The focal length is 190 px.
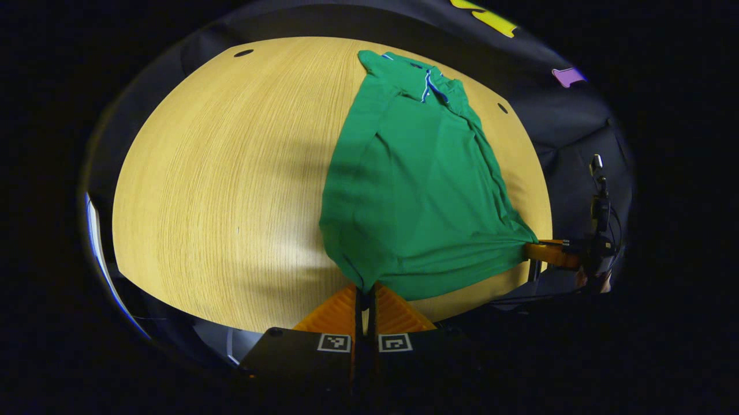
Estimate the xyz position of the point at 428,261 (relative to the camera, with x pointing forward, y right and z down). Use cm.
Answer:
(15.3, 5.4, 5.2)

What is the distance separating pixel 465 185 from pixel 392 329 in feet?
0.599

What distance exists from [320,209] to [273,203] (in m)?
0.040

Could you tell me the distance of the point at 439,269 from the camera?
15.6cm

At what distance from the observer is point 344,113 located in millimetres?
170

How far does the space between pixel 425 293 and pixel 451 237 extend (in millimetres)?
69

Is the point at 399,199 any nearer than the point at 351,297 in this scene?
No

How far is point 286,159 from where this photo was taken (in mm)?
145

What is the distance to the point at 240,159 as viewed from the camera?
5.23 inches

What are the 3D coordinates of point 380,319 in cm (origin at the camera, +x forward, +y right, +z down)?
(8.3, 0.7, 6.7)

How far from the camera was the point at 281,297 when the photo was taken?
0.404ft

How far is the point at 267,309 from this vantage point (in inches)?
4.62

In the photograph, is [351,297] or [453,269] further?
[453,269]

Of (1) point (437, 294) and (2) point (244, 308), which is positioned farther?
(1) point (437, 294)

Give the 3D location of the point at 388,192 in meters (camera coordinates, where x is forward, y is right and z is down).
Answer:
(0.163, 0.019, -0.018)

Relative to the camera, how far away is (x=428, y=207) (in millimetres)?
171

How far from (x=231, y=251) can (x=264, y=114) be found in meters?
0.154

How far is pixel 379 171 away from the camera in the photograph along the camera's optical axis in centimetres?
16.6

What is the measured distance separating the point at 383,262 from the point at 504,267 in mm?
175

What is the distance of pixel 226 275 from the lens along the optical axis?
11.3cm
